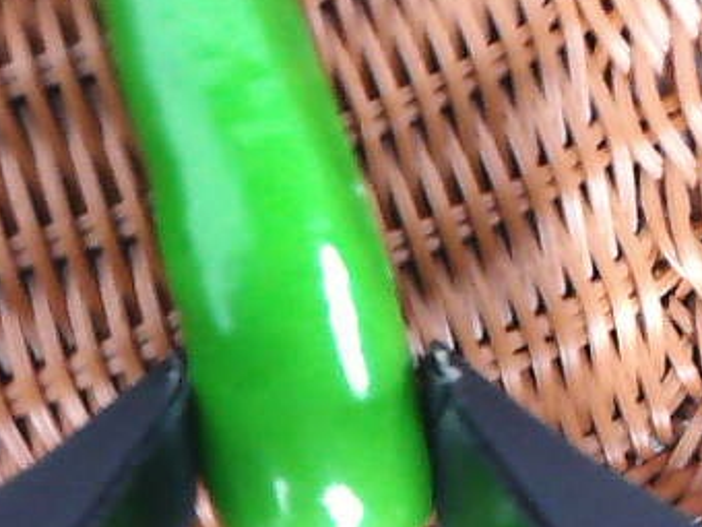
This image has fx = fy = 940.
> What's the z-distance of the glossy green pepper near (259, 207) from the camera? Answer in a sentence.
Looking through the camera, the glossy green pepper near (259, 207) is about 115 mm away.
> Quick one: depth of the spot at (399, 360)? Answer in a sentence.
The scene depth at the spot at (399, 360) is 120 mm.
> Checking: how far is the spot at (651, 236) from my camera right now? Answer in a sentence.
From the lens, the spot at (651, 236) is about 157 mm away.
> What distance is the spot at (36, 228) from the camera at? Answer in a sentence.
Seen from the camera, the spot at (36, 228) lies at a depth of 146 mm.
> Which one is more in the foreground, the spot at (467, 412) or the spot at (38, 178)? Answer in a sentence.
Weighing the spot at (467, 412) against the spot at (38, 178) for camera distance, the nearer is the spot at (467, 412).
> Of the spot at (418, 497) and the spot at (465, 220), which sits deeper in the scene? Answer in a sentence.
Of the spot at (418, 497) and the spot at (465, 220), the camera is farther from the spot at (465, 220).
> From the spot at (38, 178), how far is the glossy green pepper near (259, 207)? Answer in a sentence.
Between the spot at (38, 178) and the glossy green pepper near (259, 207), the distance is 51 mm.
